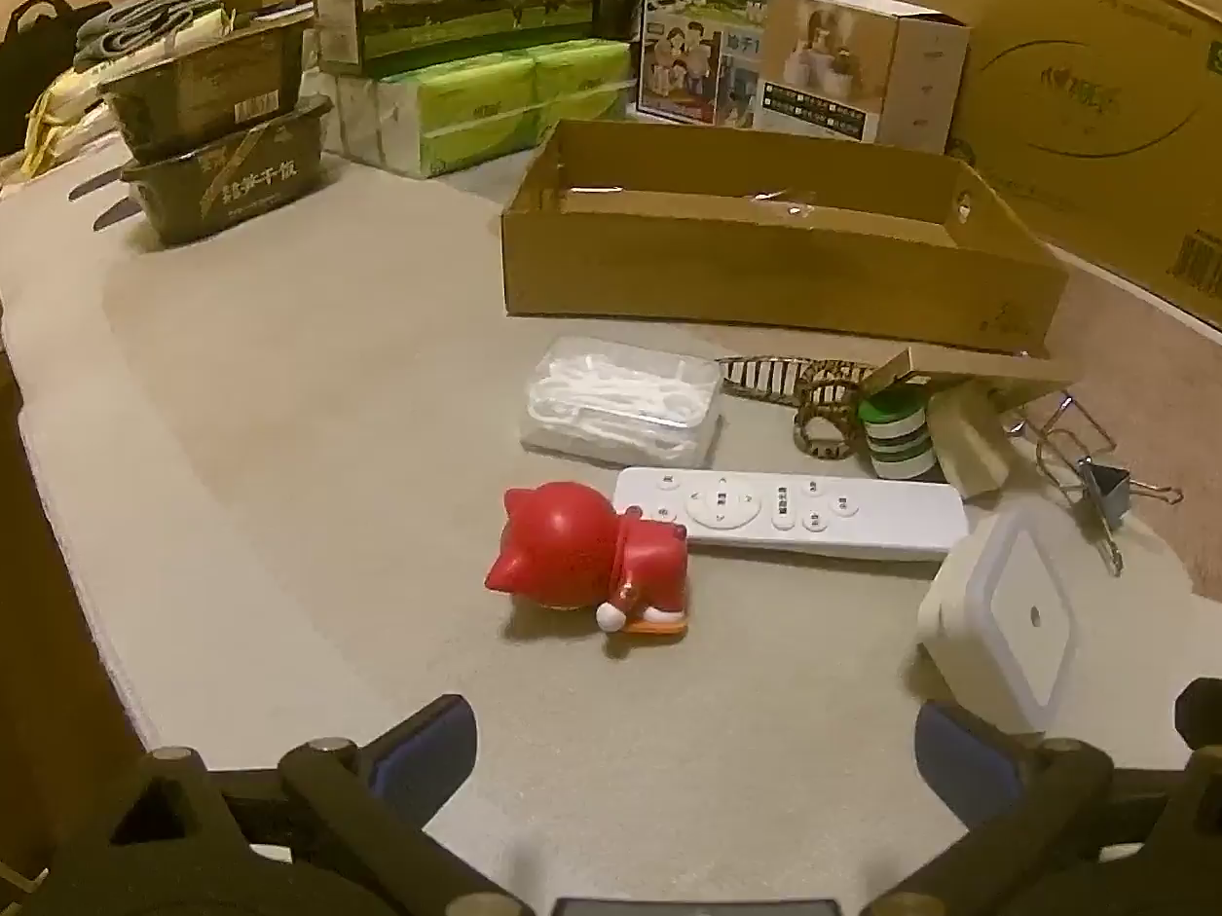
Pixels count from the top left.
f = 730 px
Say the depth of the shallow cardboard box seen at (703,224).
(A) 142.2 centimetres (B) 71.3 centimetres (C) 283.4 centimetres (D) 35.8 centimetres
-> D
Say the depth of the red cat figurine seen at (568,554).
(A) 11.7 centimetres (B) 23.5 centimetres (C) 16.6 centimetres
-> B
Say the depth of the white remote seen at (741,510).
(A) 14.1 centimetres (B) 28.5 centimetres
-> B
